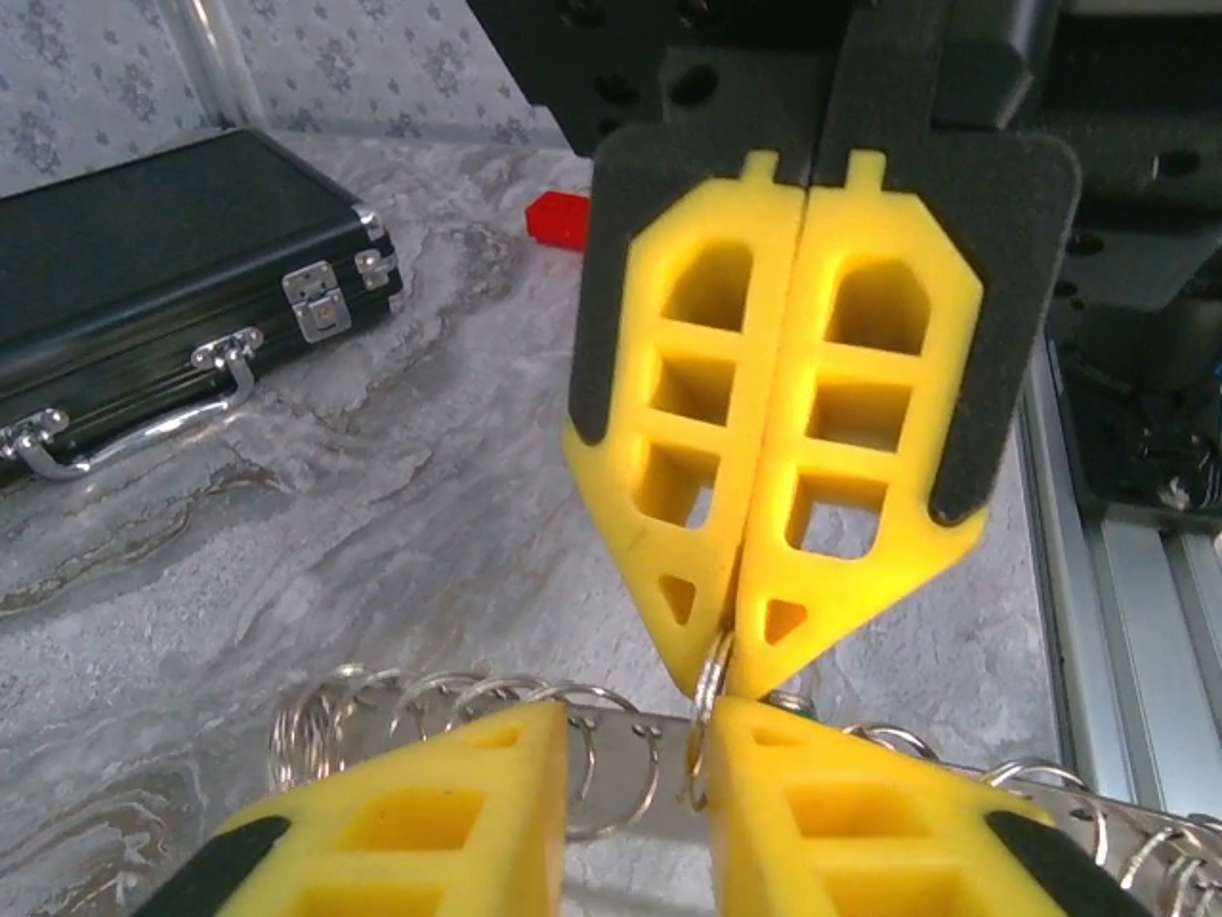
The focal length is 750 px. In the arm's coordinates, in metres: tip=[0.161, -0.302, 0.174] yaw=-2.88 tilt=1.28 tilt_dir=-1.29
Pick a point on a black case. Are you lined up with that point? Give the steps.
Black case: at (214, 239)
Going straight down, the gripper lands: below the picture
Error right in the picture ≈ -0.226 m
Error up in the picture ≈ 0.321 m
Picture right, in the arm's axes = (cos(yaw), sin(yaw)) = (cos(-2.88), sin(-2.88)) = (-0.966, -0.259)
Picture up, in the arm's axes = (-sin(yaw), cos(yaw)) = (0.259, -0.966)
Move = error right * picture right + error up * picture up = -0.226 * (-0.966, -0.259) + 0.321 * (0.259, -0.966) = (0.301, -0.252) m
New position = tip + move = (0.161, -0.302) + (0.301, -0.252) = (0.462, -0.554) m
Length of the move = sqrt(0.301^2 + (-0.252)^2) = 0.393 m
Lined up (within 0.02 m)? 0.393 >= 0.02, so no
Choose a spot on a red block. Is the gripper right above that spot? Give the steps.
Red block: at (558, 218)
Going straight down, the gripper lands: below the picture
Error right in the picture ≈ -0.055 m
Error up in the picture ≈ 0.424 m
Picture right, in the arm's axes = (cos(yaw), sin(yaw)) = (cos(-2.88), sin(-2.88)) = (-0.966, -0.259)
Picture up, in the arm's axes = (-sin(yaw), cos(yaw)) = (0.259, -0.966)
Move = error right * picture right + error up * picture up = -0.055 * (-0.966, -0.259) + 0.424 * (0.259, -0.966) = (0.163, -0.395) m
New position = tip + move = (0.161, -0.302) + (0.163, -0.395) = (0.324, -0.697) m
Length of the move = sqrt(0.163^2 + (-0.395)^2) = 0.427 m
Lined up (within 0.02 m)? 0.427 >= 0.02, so no
